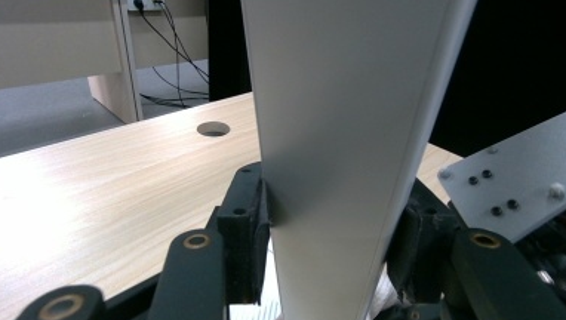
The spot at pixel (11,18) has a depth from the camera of 119.4 cm.
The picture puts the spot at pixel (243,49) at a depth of 155.5 cm.
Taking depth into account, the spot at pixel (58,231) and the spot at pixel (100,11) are 139.3 cm apart.
